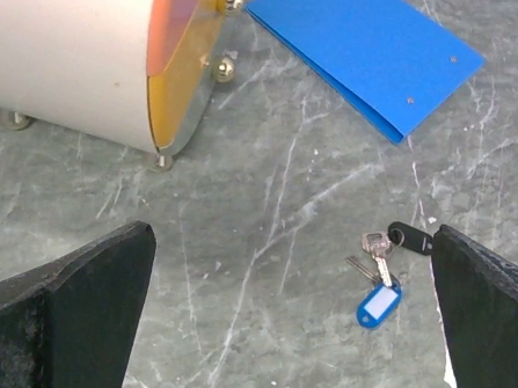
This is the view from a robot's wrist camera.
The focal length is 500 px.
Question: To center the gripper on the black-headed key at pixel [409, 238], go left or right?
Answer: Right.

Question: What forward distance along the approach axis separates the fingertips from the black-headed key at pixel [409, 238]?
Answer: 16.4 cm.

